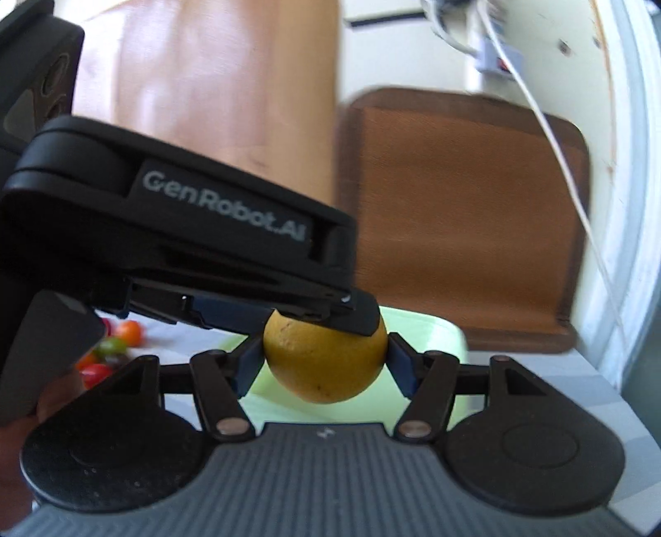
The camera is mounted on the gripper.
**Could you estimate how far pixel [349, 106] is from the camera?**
328 mm

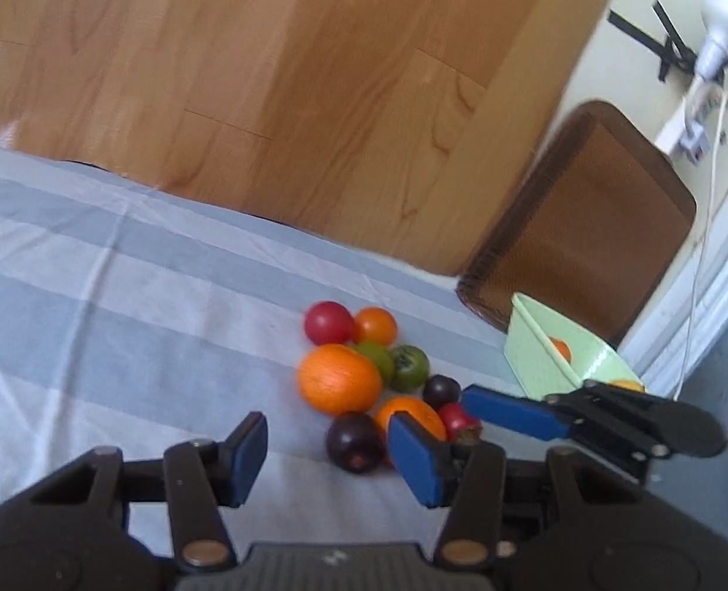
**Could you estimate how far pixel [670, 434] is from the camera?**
159 mm

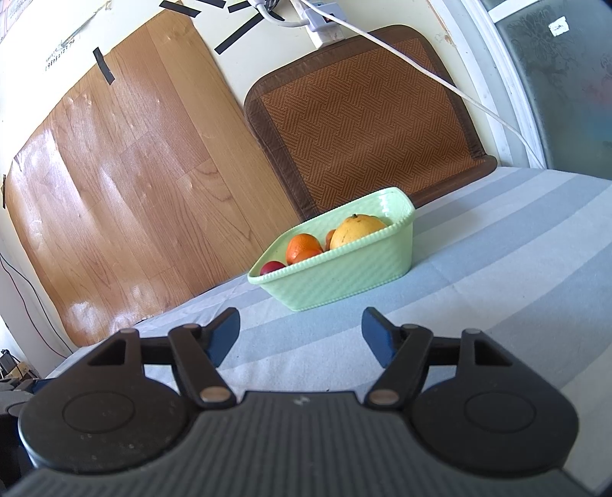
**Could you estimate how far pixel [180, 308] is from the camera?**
521 mm

